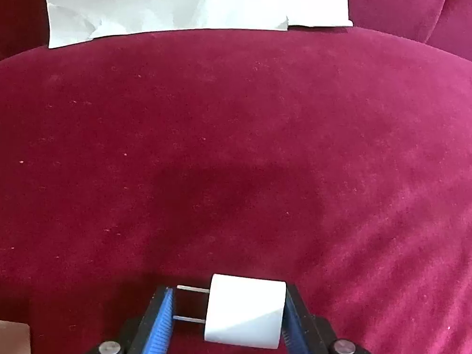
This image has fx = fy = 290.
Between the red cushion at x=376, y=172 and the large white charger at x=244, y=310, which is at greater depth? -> red cushion
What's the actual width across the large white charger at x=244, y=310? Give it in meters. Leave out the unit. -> 0.029
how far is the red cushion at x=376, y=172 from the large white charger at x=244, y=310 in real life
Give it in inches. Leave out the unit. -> 4.6
